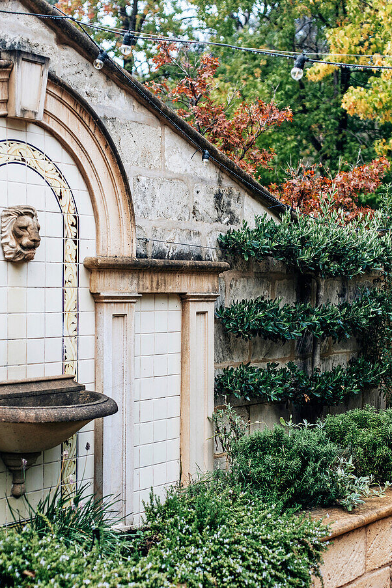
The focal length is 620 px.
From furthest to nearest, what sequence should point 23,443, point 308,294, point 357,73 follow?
point 357,73 → point 308,294 → point 23,443

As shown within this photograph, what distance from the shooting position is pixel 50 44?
388 centimetres

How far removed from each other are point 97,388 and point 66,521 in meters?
0.94

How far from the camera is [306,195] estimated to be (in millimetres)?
7683

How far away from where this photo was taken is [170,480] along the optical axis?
15.3 ft

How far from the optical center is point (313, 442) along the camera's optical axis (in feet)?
13.7

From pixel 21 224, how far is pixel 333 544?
104 inches

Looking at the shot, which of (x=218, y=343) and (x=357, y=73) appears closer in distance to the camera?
(x=218, y=343)

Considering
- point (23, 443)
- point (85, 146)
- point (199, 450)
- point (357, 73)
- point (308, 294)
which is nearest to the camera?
point (23, 443)

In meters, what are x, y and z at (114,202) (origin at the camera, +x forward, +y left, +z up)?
(4.21, 0.55, 0.62)

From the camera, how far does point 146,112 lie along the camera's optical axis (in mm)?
4484

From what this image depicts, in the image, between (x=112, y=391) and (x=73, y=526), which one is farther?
(x=112, y=391)

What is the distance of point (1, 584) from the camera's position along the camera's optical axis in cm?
263

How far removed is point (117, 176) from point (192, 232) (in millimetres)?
871

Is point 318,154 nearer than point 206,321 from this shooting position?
No

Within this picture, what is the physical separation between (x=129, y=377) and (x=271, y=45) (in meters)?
11.3

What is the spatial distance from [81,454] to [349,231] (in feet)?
10.7

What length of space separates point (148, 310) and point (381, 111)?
768 centimetres

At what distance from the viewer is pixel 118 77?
4259 mm

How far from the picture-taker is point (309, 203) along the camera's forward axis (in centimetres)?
762

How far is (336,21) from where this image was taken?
12.6 meters

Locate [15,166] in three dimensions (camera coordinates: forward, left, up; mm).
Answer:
(3688, 1064, 754)

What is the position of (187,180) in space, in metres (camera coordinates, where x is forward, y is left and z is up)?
(4.80, 0.07, 0.87)
